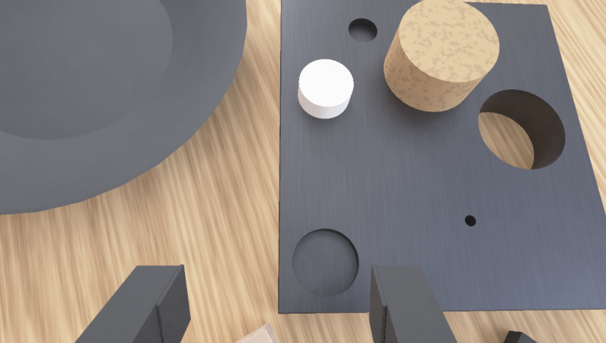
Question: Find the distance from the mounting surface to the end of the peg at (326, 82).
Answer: 1.1 cm.

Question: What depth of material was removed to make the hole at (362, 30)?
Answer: 0.5 cm.

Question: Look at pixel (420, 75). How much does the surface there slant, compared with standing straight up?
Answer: 1 degree.

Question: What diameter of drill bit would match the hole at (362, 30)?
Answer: 1.4 cm.

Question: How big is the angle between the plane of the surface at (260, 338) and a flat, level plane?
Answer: 1 degree.

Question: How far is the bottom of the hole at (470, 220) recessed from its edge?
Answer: 0.7 cm.

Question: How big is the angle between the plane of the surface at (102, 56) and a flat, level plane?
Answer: 0 degrees.

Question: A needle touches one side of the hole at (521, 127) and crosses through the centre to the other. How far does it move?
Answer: 3.9 cm.

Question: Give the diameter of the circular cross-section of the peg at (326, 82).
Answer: 2.3 cm.

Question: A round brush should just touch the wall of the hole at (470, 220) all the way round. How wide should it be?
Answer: 0.5 cm.

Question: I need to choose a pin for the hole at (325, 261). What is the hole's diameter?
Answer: 2.6 cm.

